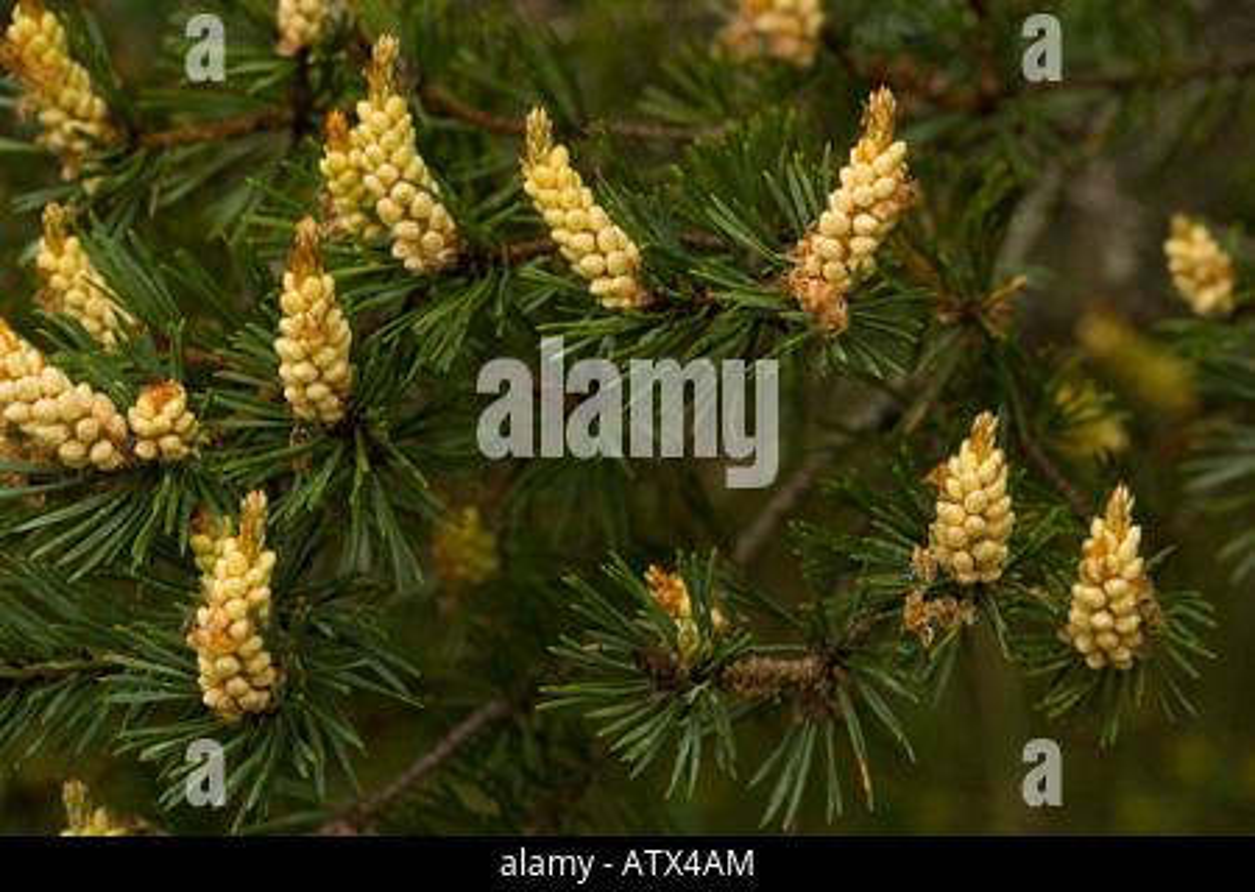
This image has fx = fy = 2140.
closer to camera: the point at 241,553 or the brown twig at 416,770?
It's the point at 241,553.
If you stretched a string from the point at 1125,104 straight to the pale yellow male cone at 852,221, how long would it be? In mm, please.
Roughly 177mm in a straight line.
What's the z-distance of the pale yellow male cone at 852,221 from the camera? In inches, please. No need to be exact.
13in from the camera.
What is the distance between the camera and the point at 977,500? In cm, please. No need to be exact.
Estimated at 32cm.
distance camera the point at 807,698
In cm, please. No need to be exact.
The depth is 34cm.
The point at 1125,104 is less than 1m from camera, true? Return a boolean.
true
